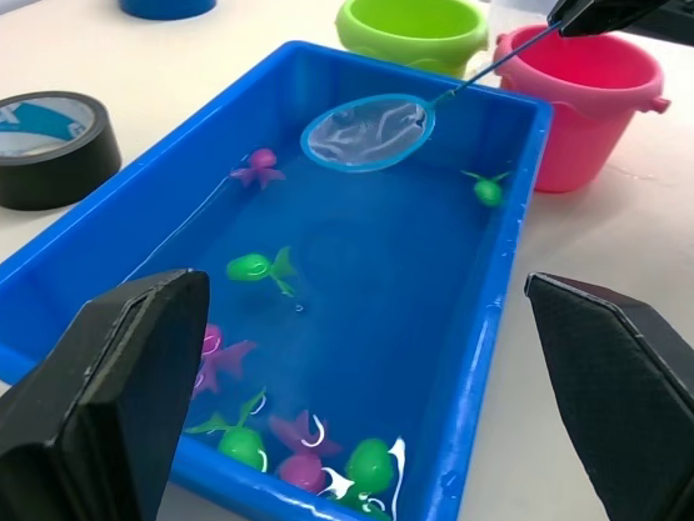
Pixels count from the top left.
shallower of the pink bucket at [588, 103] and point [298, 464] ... point [298, 464]
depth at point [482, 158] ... 34.7 cm
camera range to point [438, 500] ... 14.3 cm
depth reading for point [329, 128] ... 32.2 cm
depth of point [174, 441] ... 8.0 cm
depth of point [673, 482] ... 6.1 cm
